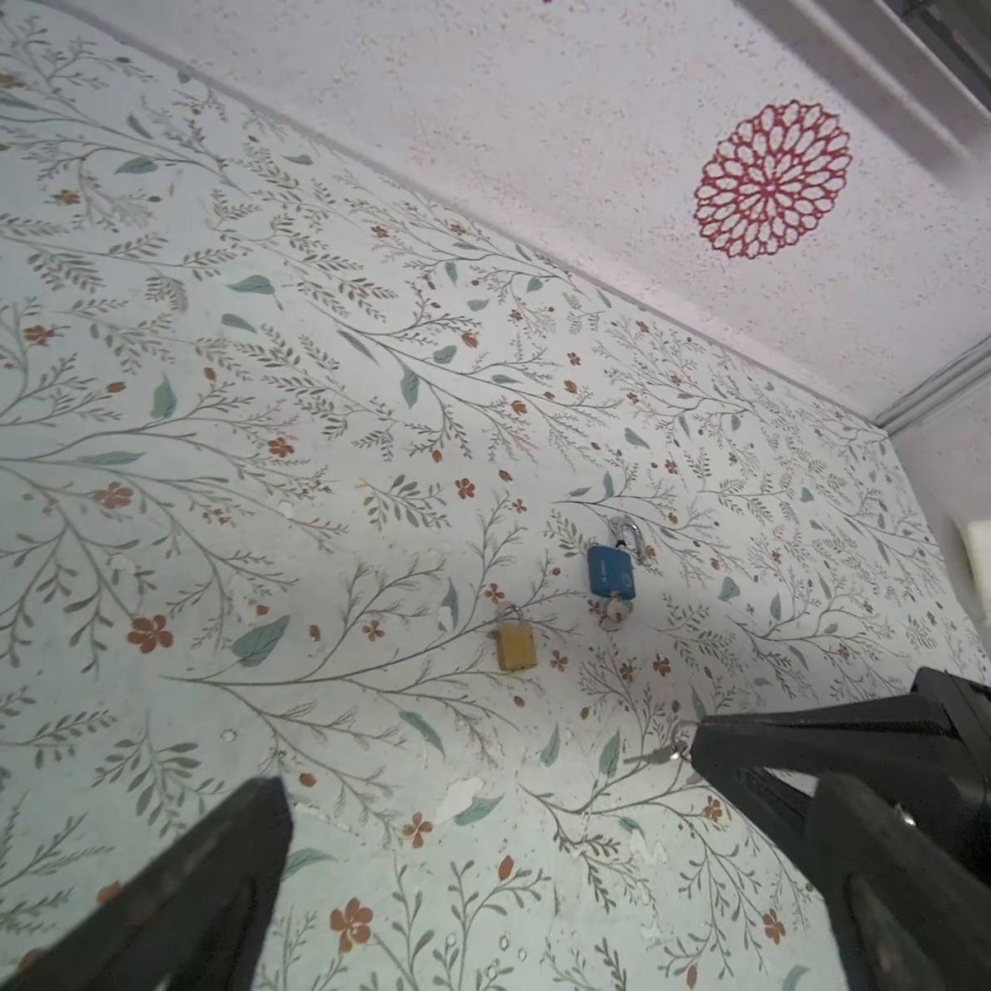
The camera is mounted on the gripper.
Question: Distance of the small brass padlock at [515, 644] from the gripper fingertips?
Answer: 276 mm

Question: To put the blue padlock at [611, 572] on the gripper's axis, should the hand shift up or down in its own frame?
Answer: down

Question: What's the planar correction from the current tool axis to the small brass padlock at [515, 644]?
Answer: left: 20 mm; down: 161 mm

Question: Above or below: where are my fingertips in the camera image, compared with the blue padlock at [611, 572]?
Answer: below

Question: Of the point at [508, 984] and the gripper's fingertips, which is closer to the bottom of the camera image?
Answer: the point at [508, 984]

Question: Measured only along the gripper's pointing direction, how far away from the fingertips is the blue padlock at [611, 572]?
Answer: 298 mm

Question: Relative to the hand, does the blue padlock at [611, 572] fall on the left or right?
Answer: right

